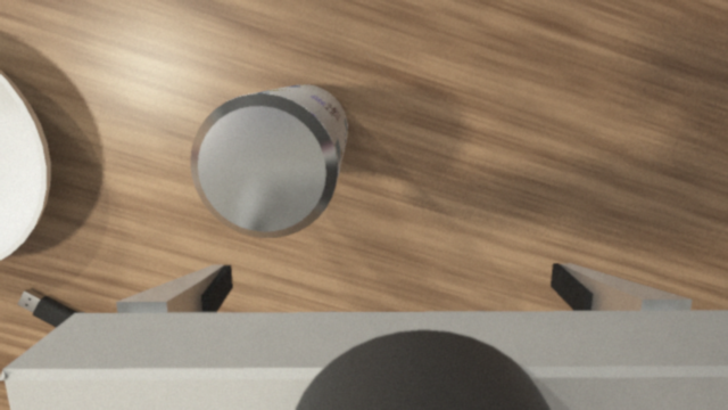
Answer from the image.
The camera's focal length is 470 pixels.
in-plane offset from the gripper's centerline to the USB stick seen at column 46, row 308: Left by 22.4 cm, then down by 8.1 cm
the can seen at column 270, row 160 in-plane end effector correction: Left by 4.2 cm, then up by 3.8 cm
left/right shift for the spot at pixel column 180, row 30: Left by 11.8 cm
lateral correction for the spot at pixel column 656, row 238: Right by 18.7 cm
